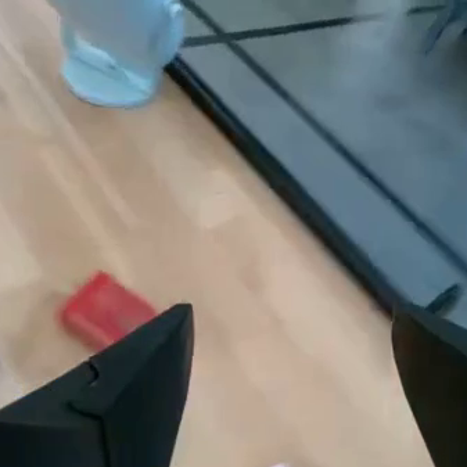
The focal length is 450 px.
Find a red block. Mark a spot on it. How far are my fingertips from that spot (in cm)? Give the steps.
Where the fingertips would meet: pixel (300, 324), depth ≈ 10.9 cm
Red block: pixel (106, 311), depth ≈ 32.1 cm
Ahead = object depth - fingertip depth = 32.1 - 10.9 = 21.2 cm
Right of the fingertips ≈ -11.8 cm
Down from the fingertips ≈ 2.7 cm
Total distance = sqrt(ahead^2 + right^2 + down^2) = sqrt(21.2^2 + (-11.8)^2 + 2.7^2) = 24.4 cm
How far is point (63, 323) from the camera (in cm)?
33.0
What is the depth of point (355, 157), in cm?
210.6
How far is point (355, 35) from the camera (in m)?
2.889
